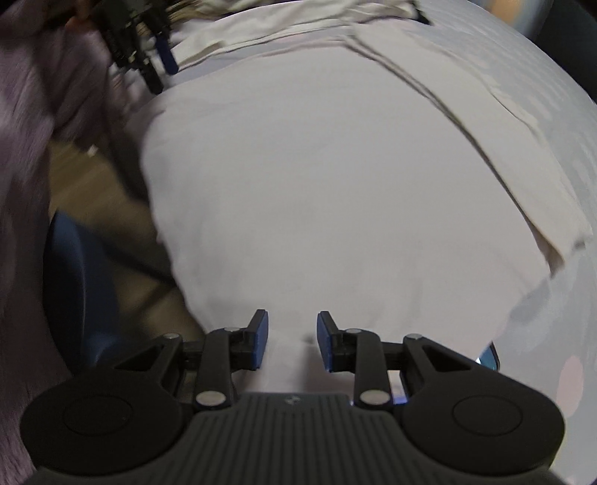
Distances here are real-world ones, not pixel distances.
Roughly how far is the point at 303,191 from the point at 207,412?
0.192 m

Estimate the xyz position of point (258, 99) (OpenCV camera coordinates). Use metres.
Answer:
(-0.043, -0.163, 0.267)

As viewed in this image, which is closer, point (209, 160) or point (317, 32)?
point (209, 160)

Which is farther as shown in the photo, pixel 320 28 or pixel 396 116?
pixel 320 28

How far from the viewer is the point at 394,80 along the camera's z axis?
0.301 metres

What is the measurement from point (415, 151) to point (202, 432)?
28.1 cm

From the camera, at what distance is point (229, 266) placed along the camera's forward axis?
0.193 metres

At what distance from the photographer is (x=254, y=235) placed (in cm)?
20.3

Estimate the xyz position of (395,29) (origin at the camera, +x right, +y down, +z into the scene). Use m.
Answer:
(0.202, -0.464, 0.419)

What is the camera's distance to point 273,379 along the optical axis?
0.161 m

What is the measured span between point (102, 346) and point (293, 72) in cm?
35.8

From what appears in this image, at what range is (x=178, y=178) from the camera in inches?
8.92

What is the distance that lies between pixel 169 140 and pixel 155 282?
0.494 m

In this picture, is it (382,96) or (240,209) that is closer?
(240,209)

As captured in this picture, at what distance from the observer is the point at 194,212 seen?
0.696ft

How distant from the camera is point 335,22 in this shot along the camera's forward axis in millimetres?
362

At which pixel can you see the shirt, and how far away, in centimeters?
(336, 187), 22.5 centimeters

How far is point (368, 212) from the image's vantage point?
21.8 cm
